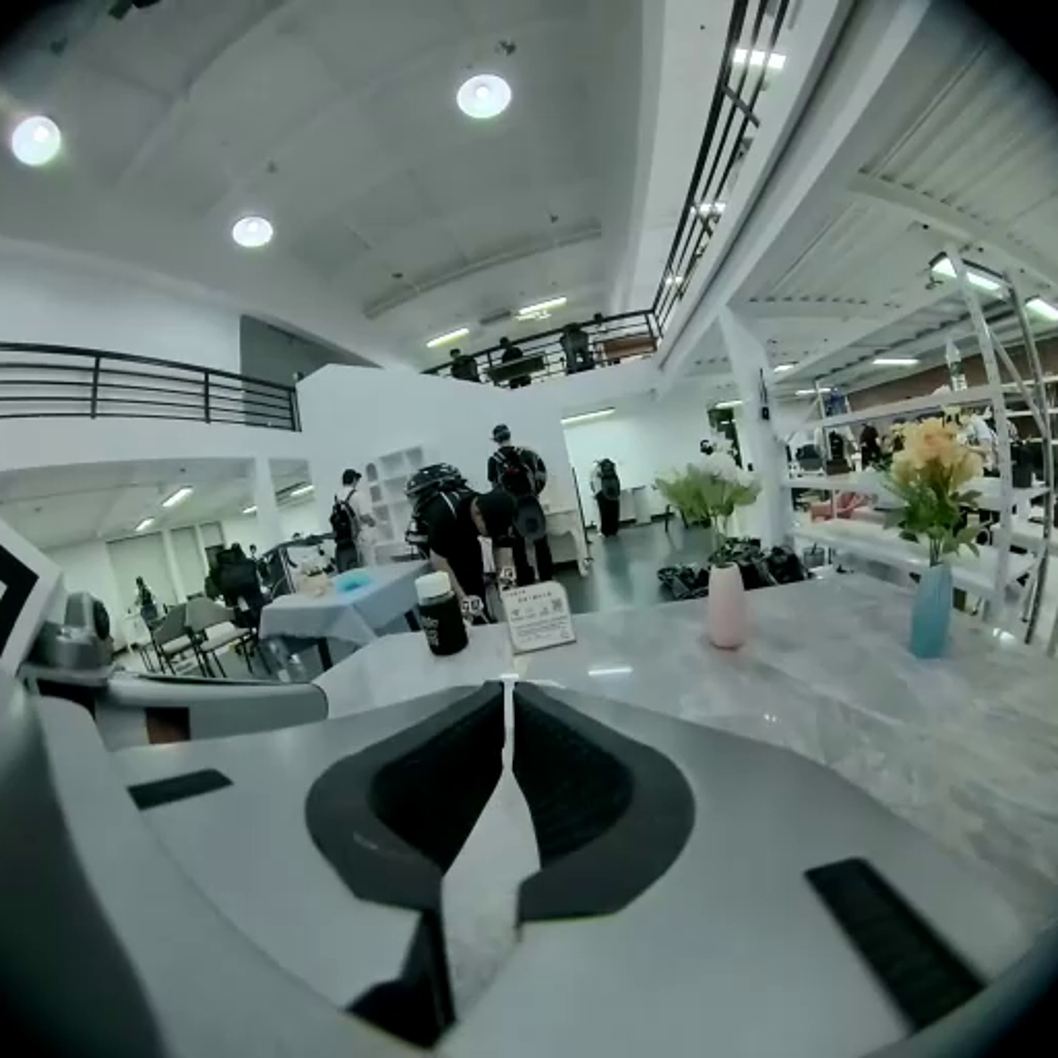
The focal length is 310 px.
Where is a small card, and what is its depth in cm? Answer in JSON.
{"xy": [538, 616], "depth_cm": 55.6}
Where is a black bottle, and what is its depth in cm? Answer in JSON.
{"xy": [443, 616], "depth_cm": 58.5}
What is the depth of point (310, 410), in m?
4.02
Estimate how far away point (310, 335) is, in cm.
437.4
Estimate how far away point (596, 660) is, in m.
0.47
